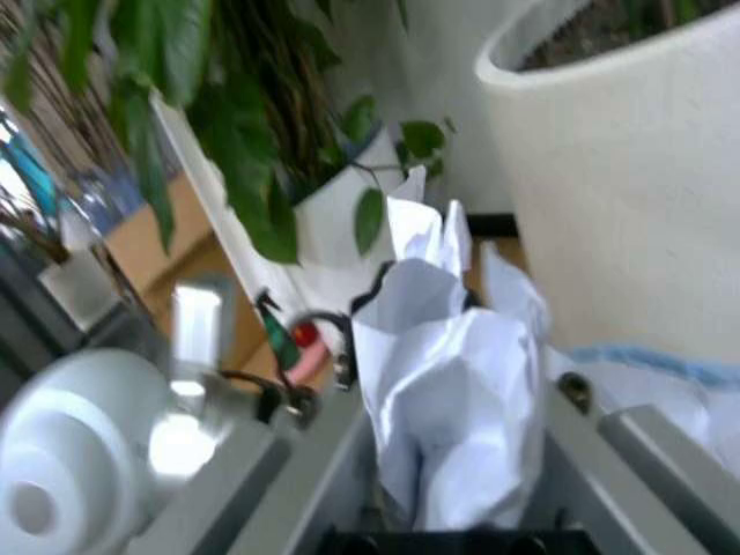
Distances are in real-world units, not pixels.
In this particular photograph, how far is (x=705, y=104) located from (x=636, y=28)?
0.701ft

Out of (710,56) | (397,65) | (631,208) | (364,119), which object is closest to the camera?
(710,56)

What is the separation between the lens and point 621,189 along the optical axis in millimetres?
325

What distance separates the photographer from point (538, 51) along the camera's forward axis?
52.4cm

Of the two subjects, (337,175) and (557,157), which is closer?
(557,157)

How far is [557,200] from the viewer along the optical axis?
0.391 meters

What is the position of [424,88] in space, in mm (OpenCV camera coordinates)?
(179, -426, 1114)

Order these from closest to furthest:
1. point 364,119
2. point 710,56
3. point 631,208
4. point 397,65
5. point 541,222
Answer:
1. point 710,56
2. point 631,208
3. point 541,222
4. point 364,119
5. point 397,65

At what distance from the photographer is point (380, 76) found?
117.5cm

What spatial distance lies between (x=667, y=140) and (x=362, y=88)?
1.052 metres

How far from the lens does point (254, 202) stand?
2.079 feet

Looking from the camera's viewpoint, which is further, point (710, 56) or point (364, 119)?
point (364, 119)

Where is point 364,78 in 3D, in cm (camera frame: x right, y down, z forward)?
(0.1, -48.9, 121.3)

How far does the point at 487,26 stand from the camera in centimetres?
92.7

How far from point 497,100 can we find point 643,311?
0.219 m

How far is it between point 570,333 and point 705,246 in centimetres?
18.4

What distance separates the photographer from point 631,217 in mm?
329

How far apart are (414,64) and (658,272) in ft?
2.933

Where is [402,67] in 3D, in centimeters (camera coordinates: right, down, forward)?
(11.5, -47.4, 111.7)

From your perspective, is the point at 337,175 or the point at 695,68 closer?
the point at 695,68

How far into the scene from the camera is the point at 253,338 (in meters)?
1.500

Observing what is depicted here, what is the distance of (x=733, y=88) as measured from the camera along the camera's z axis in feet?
0.822

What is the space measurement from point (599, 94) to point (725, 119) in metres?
0.080
